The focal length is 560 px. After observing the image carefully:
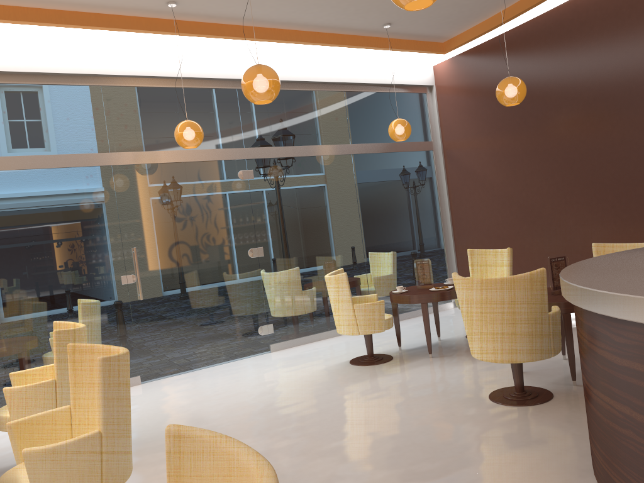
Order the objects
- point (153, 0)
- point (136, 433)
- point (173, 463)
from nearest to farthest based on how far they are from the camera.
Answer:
1. point (173, 463)
2. point (136, 433)
3. point (153, 0)

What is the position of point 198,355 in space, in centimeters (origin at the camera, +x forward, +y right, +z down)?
(668, -148, 136)

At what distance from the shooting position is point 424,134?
867cm

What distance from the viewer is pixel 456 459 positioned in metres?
3.38

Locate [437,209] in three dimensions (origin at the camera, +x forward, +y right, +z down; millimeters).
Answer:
(8731, 1807, -507)

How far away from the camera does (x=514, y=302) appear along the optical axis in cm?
397

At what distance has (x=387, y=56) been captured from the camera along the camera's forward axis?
8.14m

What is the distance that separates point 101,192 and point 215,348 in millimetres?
2259

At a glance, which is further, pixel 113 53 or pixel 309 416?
pixel 113 53

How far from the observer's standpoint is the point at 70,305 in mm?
6000

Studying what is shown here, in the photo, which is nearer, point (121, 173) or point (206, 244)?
point (121, 173)

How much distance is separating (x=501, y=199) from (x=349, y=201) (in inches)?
84.0

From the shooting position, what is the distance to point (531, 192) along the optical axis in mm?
7394

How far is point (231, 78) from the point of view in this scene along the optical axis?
6.99 m

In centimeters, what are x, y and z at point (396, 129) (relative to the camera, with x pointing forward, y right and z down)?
(708, 95, -143)

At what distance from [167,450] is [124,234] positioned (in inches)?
206

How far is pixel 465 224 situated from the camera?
27.9ft

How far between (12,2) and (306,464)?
4980 millimetres

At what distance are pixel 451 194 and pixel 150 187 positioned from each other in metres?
4.58

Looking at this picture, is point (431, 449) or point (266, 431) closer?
point (431, 449)

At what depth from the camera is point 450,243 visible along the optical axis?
8.79m

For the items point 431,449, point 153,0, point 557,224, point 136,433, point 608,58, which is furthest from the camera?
point 557,224

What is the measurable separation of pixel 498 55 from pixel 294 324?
15.0 feet
